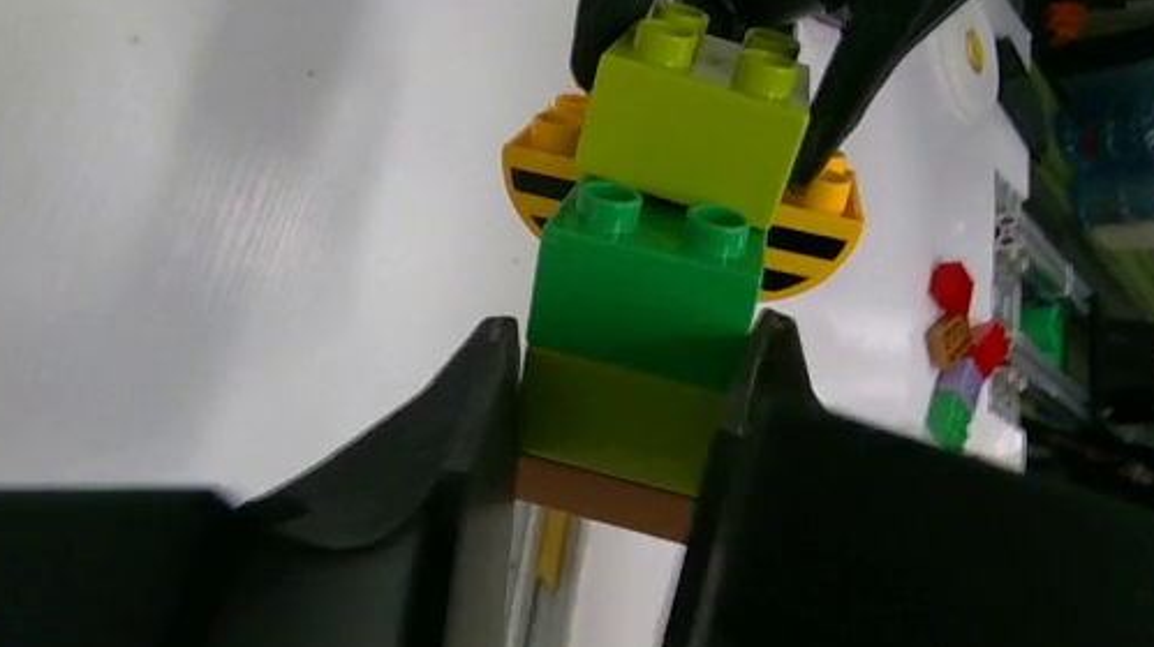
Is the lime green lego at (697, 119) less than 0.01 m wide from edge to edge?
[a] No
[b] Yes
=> a
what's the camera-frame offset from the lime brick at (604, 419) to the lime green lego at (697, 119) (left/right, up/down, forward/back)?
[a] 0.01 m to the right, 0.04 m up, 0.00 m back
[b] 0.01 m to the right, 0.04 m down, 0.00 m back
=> a
